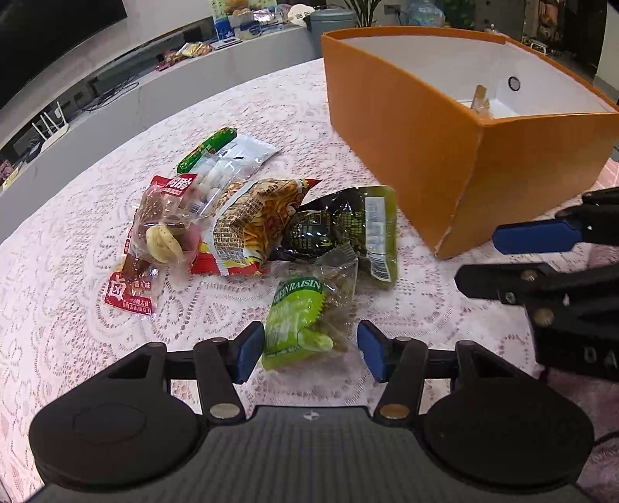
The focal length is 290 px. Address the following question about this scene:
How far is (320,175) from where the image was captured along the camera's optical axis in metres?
0.26

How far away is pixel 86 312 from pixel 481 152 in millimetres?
329

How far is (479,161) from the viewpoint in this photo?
123 mm

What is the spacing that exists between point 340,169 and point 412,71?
166mm

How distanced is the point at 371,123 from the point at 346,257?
12.3cm

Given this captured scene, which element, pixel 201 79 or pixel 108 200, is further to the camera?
pixel 201 79

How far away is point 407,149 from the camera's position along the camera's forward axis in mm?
180

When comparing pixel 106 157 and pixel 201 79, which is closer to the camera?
pixel 106 157

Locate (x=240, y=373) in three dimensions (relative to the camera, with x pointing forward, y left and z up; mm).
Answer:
(95, 25, -41)

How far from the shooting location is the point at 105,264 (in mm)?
239

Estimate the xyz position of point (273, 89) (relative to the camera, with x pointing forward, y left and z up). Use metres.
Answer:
(0.406, 0.060, 0.274)

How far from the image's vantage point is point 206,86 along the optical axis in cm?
120.4

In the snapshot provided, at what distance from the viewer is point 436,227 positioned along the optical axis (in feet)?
0.59

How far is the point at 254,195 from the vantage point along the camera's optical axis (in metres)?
0.18

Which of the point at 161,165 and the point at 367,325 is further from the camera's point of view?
the point at 161,165

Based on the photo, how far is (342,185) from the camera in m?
0.25

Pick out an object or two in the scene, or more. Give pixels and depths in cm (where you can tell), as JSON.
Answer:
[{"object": "yellow-red snack bag", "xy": [252, 228], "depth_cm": 18.7}, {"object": "white-clear packet", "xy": [236, 159]}, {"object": "dark green packet", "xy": [341, 228], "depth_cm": 20.1}, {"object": "green raisin packet", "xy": [298, 325], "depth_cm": 13.3}, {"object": "green sausage stick", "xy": [205, 149]}, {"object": "red label", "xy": [177, 184], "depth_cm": 22.6}]

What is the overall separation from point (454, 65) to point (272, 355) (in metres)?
0.39
